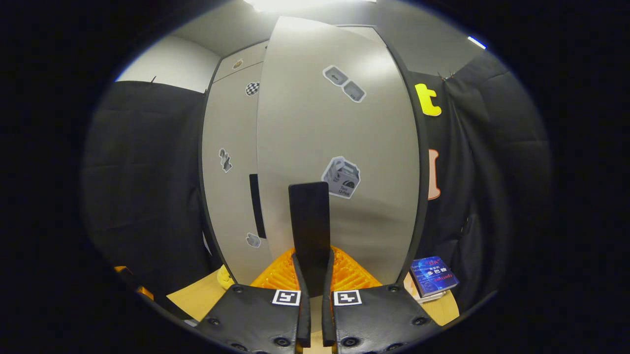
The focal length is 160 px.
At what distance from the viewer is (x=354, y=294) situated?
0.058m

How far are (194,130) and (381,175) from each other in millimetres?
891

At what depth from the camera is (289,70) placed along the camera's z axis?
0.468 feet

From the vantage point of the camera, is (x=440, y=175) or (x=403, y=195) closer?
(x=403, y=195)

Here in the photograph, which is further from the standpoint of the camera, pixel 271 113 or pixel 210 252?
pixel 210 252

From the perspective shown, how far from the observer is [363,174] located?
0.476ft

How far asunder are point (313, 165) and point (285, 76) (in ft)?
0.415

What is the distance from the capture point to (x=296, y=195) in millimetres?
115

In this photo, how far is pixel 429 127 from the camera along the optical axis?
1.577 feet

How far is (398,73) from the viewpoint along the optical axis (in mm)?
129

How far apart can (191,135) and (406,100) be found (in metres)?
0.907

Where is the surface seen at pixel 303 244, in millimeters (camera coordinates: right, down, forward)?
(-10, 58, 116)

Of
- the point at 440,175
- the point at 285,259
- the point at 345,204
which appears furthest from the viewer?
the point at 440,175

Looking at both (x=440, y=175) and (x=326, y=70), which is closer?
(x=326, y=70)

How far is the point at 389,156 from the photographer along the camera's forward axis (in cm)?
14.0

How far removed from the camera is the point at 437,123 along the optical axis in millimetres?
467

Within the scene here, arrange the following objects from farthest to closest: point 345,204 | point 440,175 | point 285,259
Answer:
1. point 440,175
2. point 345,204
3. point 285,259

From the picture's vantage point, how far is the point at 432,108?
44.9cm

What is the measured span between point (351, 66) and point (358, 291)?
0.757ft

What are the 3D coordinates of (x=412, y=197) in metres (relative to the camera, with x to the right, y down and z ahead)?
(0.099, 0.019, 0.140)

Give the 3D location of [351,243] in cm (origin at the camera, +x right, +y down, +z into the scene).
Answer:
(3.7, 7.5, 15.0)

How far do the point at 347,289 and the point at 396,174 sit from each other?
12.3 centimetres

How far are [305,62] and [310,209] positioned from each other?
0.188m
